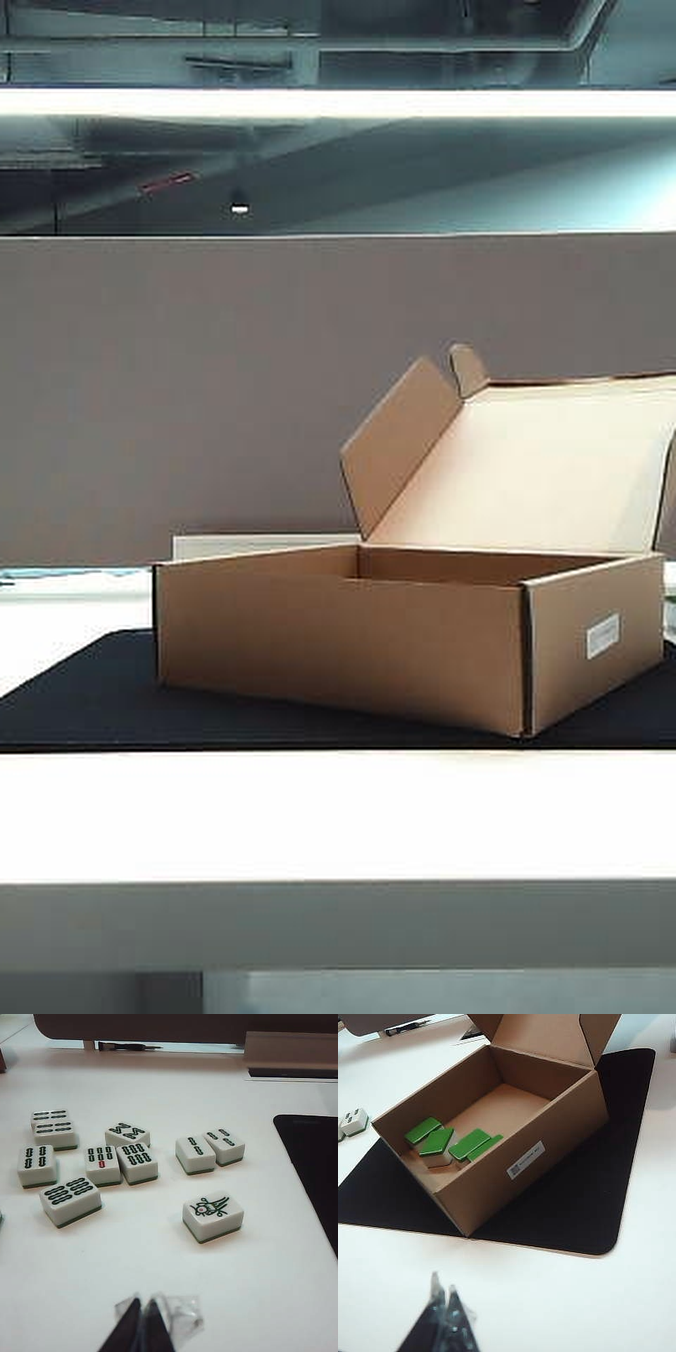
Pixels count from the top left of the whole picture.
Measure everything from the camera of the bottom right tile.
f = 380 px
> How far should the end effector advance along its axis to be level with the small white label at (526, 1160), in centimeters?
22.4 centimeters
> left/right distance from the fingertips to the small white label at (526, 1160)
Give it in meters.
0.045 meters right
